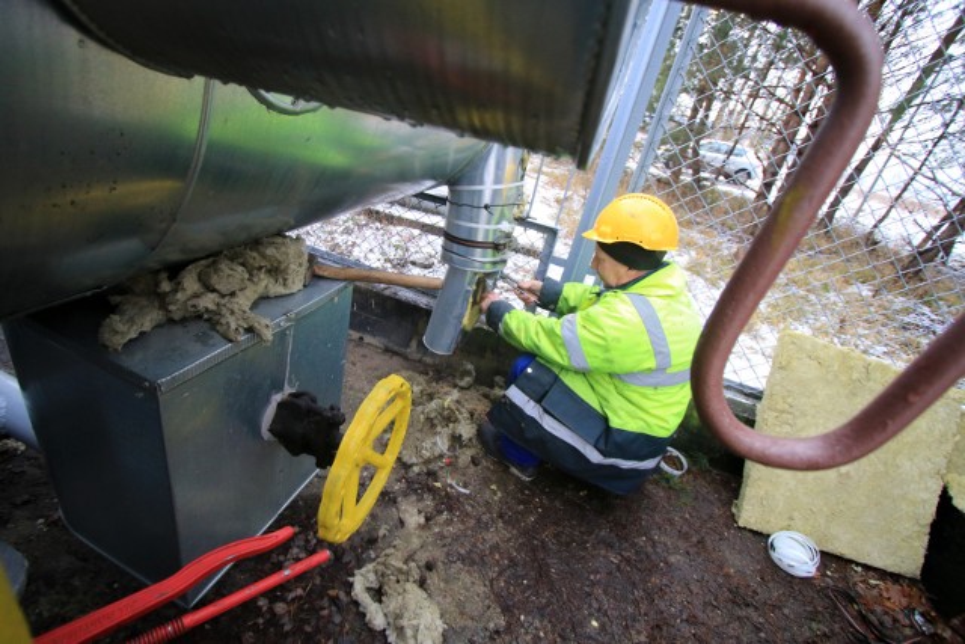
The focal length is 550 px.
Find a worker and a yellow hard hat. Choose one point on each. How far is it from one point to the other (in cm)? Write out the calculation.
Worker: at (599, 356), depth ≈ 157.4 cm
Yellow hard hat: at (637, 223), depth ≈ 156.8 cm
Offset in the image plane ≈ 39.0 cm
Depth offset = 157.4 − 156.8 = 0.6 cm
Straight-line distance = √(offset in the image plane² + depth offset²) = √(39.0² + 0.6²) = 39.0 cm
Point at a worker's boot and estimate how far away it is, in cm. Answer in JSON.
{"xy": [502, 457], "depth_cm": 190.8}
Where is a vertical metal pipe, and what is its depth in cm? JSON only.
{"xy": [474, 239], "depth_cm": 155.0}
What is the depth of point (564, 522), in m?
1.76
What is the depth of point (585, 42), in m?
0.55
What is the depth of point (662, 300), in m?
1.57
